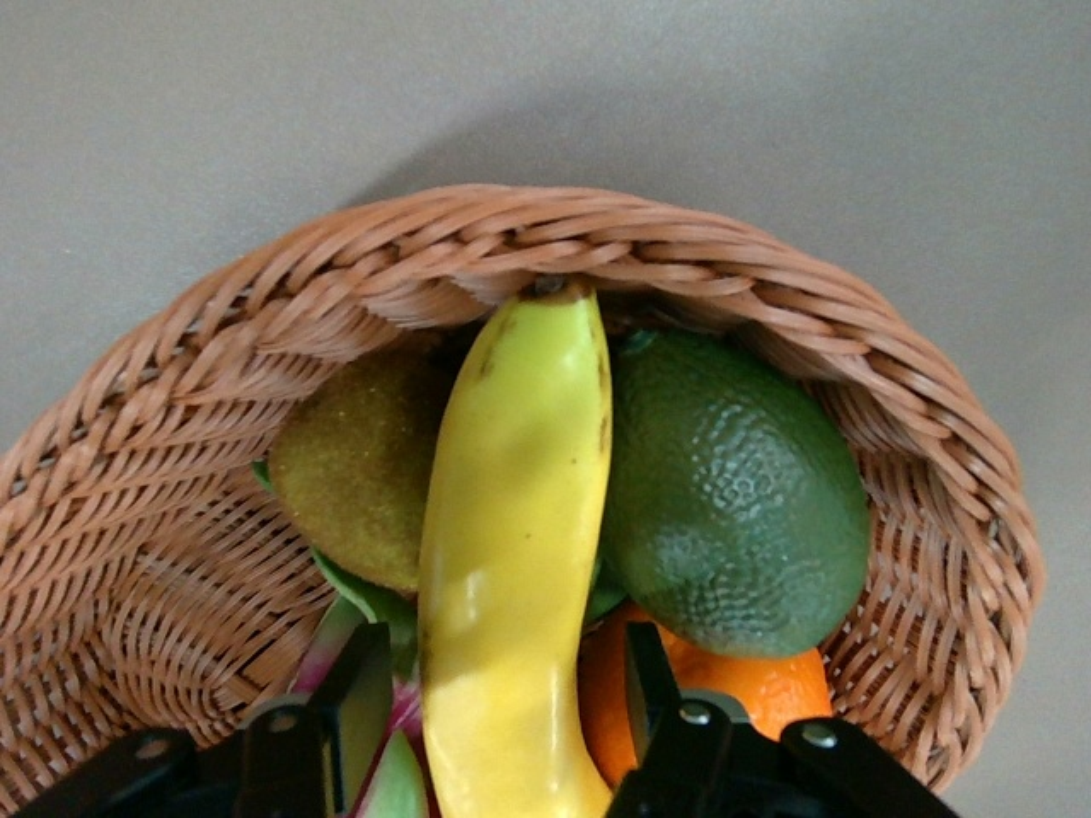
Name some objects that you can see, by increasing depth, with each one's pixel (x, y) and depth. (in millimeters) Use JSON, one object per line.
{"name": "yellow banana", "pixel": [517, 498], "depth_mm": 123}
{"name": "brown kiwi", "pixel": [350, 466], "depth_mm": 154}
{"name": "orange fruit", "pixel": [776, 692], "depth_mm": 170}
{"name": "brown wicker basket", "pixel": [147, 576], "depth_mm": 228}

